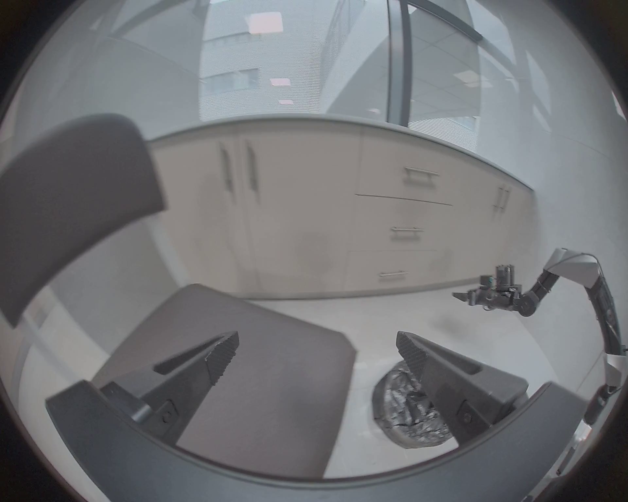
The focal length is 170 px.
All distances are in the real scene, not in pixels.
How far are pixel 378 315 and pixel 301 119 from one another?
34.23 inches

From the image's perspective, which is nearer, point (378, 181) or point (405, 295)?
point (378, 181)

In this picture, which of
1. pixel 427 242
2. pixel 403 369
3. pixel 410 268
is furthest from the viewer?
pixel 410 268

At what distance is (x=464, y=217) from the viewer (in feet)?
1.984

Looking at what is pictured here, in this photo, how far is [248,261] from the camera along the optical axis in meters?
0.646

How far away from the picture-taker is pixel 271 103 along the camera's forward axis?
76.6cm

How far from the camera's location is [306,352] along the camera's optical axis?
0.212 m

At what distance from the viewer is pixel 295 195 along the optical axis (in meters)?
0.525

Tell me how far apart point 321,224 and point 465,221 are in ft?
2.255

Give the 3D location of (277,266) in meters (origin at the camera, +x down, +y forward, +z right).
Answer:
(0.064, 0.671, -0.144)

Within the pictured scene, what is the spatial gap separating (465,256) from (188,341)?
1161 mm

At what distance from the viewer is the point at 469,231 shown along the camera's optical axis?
64.8cm

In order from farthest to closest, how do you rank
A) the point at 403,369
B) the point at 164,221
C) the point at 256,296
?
the point at 256,296, the point at 164,221, the point at 403,369

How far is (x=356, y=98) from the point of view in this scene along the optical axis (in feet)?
2.468

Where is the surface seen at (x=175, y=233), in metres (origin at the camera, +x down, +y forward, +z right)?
(-0.067, 0.546, -0.536)

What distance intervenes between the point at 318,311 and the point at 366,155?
27.63 inches

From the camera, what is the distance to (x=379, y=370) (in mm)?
554

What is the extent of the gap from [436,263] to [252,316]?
2.827 ft

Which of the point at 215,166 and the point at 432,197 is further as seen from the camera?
the point at 432,197

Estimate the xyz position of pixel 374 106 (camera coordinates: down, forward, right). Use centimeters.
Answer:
(-86.0, 78.1, 36.0)

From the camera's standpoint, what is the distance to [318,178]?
50.2 cm

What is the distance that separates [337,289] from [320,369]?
583mm

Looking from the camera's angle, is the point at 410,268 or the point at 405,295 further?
the point at 405,295
